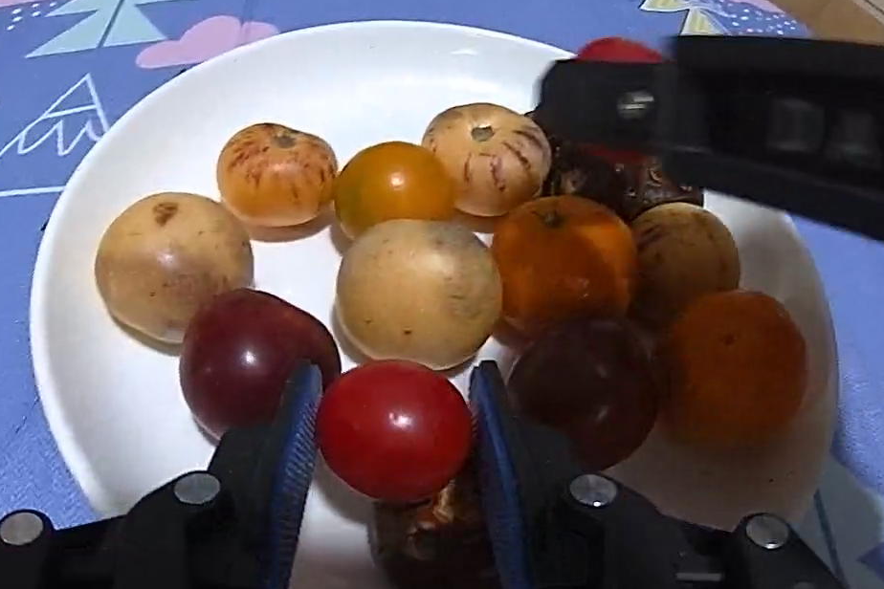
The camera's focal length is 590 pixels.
Operator: If the camera turned away from the brownish-yellow round fruit located at (175, 250) by mistake, from which edge of the view would the brownish-yellow round fruit located at (175, 250) leave, left or right?
a) left b) right
Robot: a) left
Operator: Compared with panning left, does panning the camera right carry more or less chance of the brownish-yellow round fruit located at (175, 250) blocking the middle of the view?
a) less b) more
Robot: a) less
Operator: If the gripper ignored the item closer to the image's bottom edge, which of the red tomato located at (393, 426) or the brownish-yellow round fruit located at (175, 250) would it pick?
a) the red tomato b) the brownish-yellow round fruit
Robot: b) the brownish-yellow round fruit
